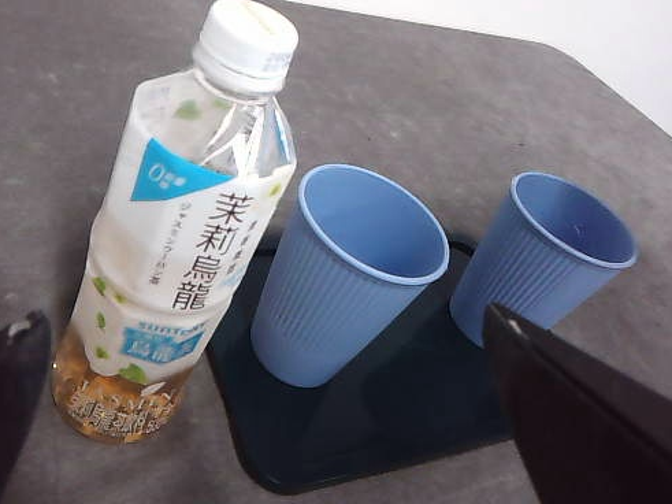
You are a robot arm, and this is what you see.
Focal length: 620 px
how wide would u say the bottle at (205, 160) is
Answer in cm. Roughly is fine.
6
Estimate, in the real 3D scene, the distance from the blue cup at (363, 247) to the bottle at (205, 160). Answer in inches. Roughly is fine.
7
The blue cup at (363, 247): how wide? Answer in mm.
71
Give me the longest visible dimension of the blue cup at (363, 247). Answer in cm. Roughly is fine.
12
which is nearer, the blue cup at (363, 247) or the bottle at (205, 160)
bottle
